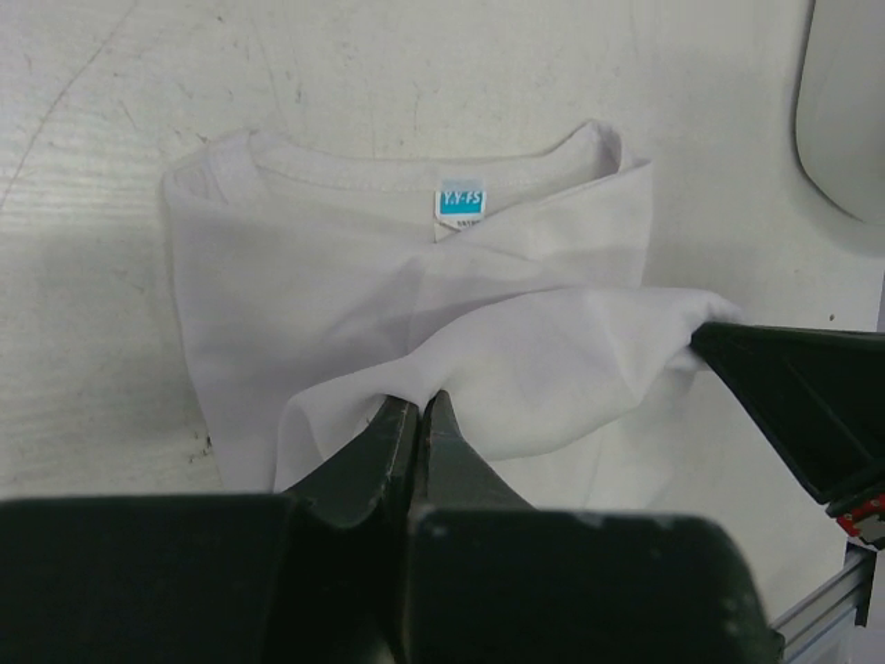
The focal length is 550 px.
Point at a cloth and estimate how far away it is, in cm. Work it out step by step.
Pixel: (324, 300)
Edges: (182, 324), (733, 311)
Apparent size = √((733 − 182)² + (324 − 311)²) = 551 px
Physical size ≈ 22.8 cm
Depth = focal length × physical size ÷ apparent size = 550 × 22.8 ÷ 551 = 22.8 cm
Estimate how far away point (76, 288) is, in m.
0.17
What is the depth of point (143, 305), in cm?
17.7
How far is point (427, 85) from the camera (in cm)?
22.4
